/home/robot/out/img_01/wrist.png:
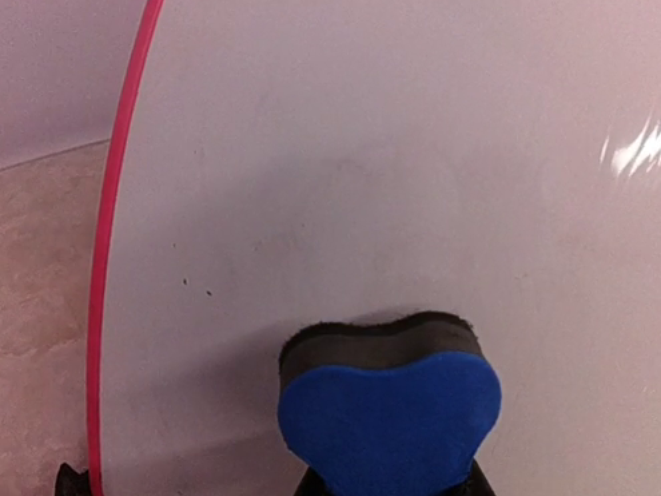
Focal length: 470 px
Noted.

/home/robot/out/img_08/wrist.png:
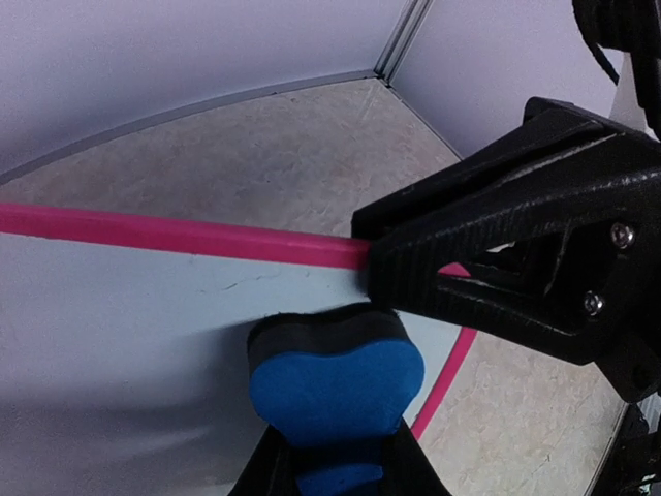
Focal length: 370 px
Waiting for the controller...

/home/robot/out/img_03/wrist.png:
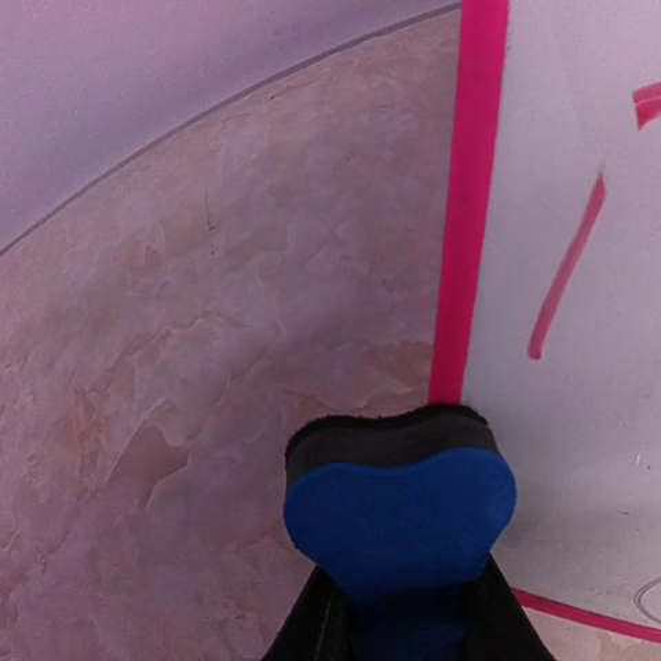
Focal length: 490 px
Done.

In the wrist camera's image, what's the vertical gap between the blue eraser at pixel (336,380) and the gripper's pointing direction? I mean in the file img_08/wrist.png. up 0.032 metres
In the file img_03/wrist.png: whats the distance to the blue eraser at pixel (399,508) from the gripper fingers 0.032 metres
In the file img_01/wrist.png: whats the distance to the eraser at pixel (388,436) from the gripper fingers 0.015 metres
